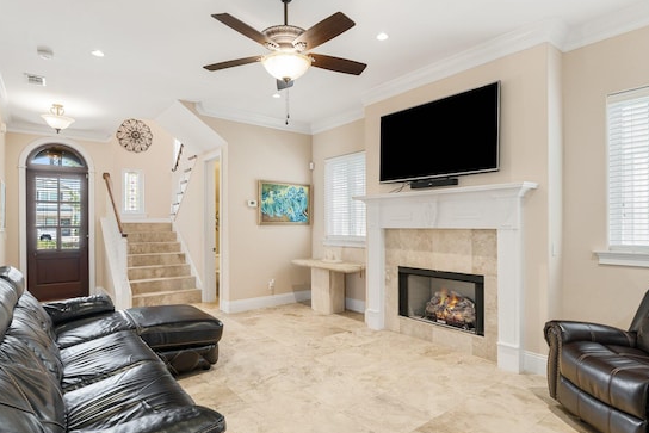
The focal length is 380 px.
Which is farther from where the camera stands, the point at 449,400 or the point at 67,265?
the point at 67,265

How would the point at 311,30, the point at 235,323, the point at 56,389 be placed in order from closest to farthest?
the point at 56,389
the point at 311,30
the point at 235,323

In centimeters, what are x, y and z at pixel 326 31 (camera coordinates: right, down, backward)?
(1, -118, -251)

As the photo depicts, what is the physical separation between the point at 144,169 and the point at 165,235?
208 centimetres

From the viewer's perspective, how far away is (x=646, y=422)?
2.01m

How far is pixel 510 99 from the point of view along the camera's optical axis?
3.56 metres

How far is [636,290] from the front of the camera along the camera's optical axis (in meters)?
3.07

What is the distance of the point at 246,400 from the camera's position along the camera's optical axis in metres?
2.78

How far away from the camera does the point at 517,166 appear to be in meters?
3.49

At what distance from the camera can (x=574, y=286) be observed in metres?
3.39

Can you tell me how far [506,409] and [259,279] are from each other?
3.87 meters

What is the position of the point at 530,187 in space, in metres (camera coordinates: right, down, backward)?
(1.75, -0.24, -3.33)

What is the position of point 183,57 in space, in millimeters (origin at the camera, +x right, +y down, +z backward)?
(-1399, -1563, -3804)

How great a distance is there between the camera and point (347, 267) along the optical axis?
5.10 meters

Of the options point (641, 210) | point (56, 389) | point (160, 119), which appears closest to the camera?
point (56, 389)

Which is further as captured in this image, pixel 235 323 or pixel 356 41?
pixel 235 323

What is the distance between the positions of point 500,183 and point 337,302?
9.32ft

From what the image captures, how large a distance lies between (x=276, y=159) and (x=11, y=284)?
4.05 metres

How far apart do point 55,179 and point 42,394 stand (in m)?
6.23

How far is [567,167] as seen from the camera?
11.3 ft

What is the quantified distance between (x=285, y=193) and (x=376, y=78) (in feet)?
7.84

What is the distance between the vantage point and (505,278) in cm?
349

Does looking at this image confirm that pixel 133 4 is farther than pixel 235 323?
No
